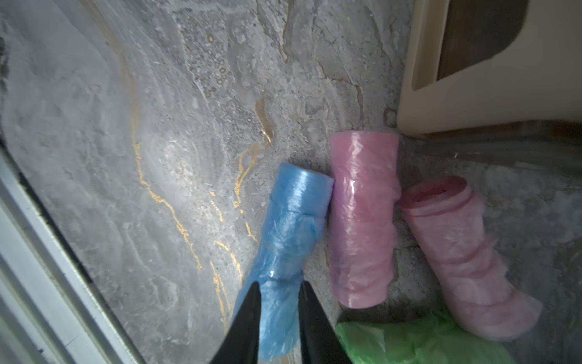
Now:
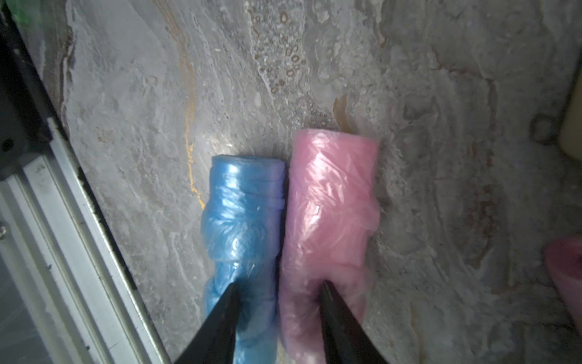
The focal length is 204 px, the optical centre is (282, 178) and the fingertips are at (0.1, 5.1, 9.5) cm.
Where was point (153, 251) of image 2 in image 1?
[107, 242]
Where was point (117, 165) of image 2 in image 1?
[64, 167]
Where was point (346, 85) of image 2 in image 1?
[263, 90]
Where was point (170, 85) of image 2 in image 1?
[114, 92]
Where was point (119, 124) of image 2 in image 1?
[63, 129]
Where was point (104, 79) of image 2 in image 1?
[43, 87]
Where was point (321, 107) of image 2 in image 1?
[246, 108]
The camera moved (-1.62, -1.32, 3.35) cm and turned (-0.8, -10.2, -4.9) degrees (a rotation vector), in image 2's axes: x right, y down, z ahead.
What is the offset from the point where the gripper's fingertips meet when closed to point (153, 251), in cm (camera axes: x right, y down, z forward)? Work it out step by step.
Same point in image 1: (107, 242)
Lens distortion: small
Without the rotation = (107, 242) rotated by (0.8, 10.2, 4.9) degrees = (159, 219)
Parallax in y = 219 - 251 = -32 px
Pixels from centre = 219 - 178 = 41 px
Depth = (focal length × move down - pixels from centre × move ahead) / parallax = (204 × (-1.32) - 41 × 3.35) / (-32) = (-269.28 - 137.35) / (-32) = -406.63 / (-32) = 12.7 cm
Right of the camera ≈ -8.0 cm
Down from the camera ≈ 4.2 cm
From the fingertips = (right, down, depth) - fingertips = (-8.0, 4.2, 12.7) - (0.1, 5.1, 9.5) = (-8.1, -0.9, 3.2) cm
Would closing now pinch that exact spot? no
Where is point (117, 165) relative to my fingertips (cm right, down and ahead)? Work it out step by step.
Same point in image 1: (64, 167)
Lens distortion: small
Without the rotation = (64, 167) rotated by (0.8, 10.2, 4.9) degrees = (131, 152)
Parallax in x = 131 - 117 = 14 px
Pixels from centre = 131 - 282 = -151 px
Depth = (focal length × move right - pixels from centre × move ahead) / parallax = (204 × (-1.62) - (-151) × 3.35) / 14 = (-330.48 - (-505.85)) / 14 = 175.37 / 14 = 12.5 cm
Right of the camera = (x - centre x) × depth / focal length = (117 - 282) × 12.5 / 204 = -10.1 cm
Down from the camera = (y - centre y) × depth / focal length = (165 - 178) × 12.5 / 204 = -0.8 cm
From the fingertips = (right, down, depth) - fingertips = (-10.1, -0.8, 12.5) - (0.1, 5.1, 9.5) = (-10.2, -5.9, 3.0) cm
Would closing now pinch that exact spot? no
